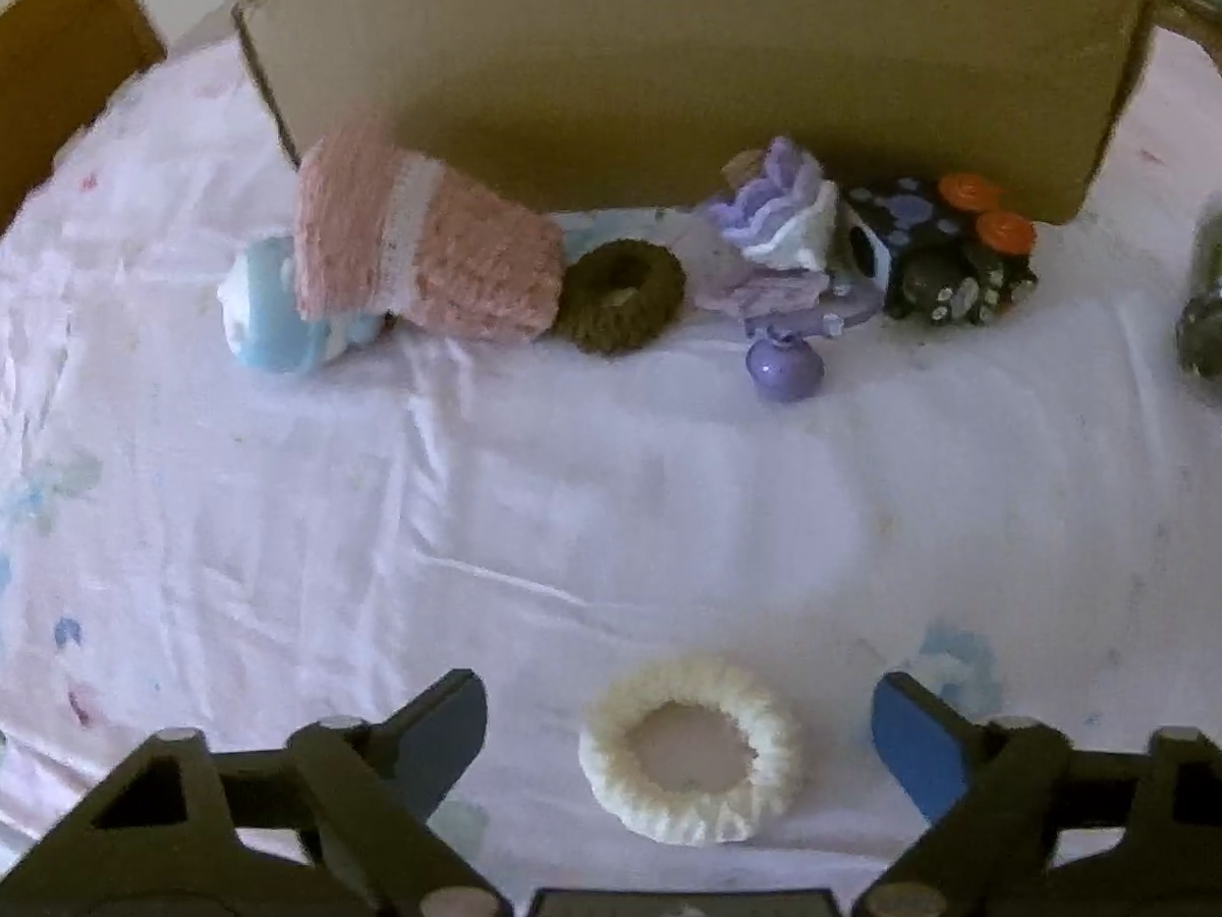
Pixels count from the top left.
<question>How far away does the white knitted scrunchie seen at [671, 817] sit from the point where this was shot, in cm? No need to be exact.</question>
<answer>~14 centimetres</answer>
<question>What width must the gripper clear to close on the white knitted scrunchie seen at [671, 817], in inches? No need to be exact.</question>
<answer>~2 inches</answer>
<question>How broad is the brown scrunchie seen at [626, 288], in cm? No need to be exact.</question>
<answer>~4 centimetres</answer>
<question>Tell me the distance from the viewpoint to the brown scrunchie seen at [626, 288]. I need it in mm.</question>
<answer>~230 millimetres</answer>
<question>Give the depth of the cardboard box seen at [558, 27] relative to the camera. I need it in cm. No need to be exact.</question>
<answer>~19 centimetres</answer>
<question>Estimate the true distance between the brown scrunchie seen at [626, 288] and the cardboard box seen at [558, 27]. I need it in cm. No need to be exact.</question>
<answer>~9 centimetres</answer>
